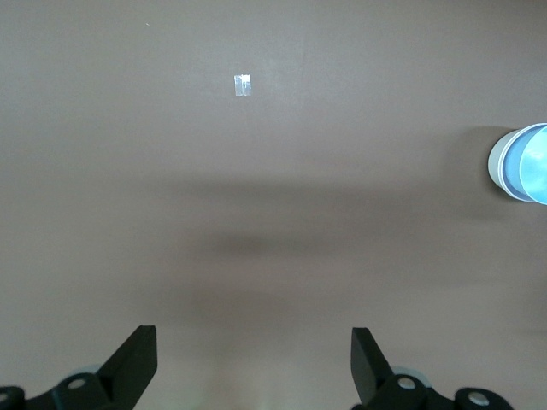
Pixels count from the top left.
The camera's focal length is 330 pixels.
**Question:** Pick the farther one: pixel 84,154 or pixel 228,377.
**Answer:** pixel 228,377

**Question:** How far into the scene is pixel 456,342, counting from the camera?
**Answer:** 629 millimetres

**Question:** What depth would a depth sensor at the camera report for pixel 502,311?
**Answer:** 614 millimetres

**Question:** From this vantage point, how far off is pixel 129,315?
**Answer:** 616 millimetres

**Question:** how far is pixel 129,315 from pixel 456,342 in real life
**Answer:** 623 millimetres

